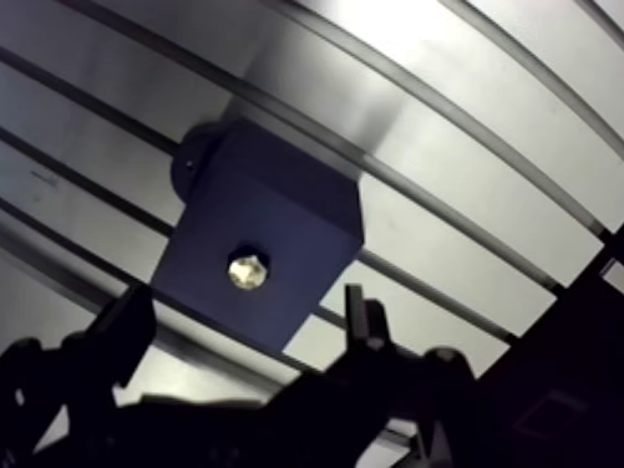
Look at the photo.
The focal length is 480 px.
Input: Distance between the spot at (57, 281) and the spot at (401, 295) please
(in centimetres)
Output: roughly 23.8 centimetres
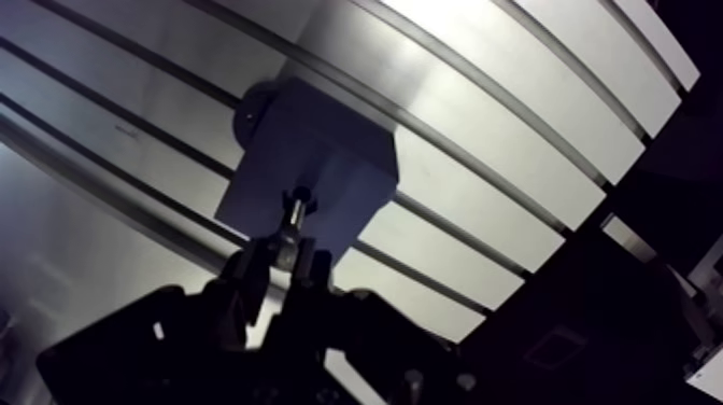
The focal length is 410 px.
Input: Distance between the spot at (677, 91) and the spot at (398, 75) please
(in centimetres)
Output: roughly 22.4 centimetres
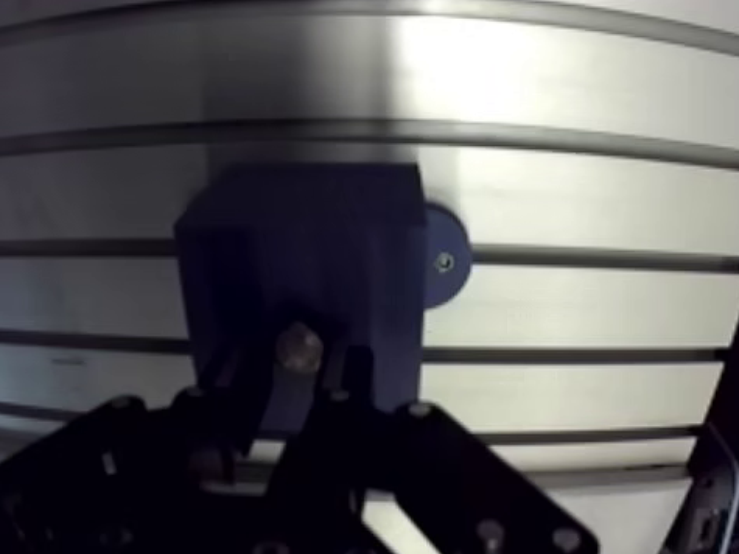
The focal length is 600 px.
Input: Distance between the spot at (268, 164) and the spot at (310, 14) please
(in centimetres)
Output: roughly 6.1 centimetres
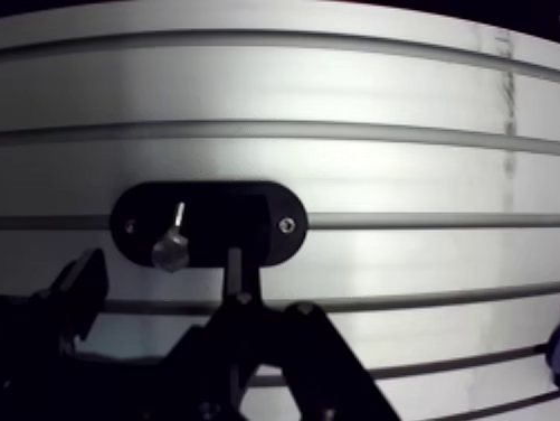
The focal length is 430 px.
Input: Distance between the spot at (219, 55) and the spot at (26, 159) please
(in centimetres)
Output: roughly 12.3 centimetres
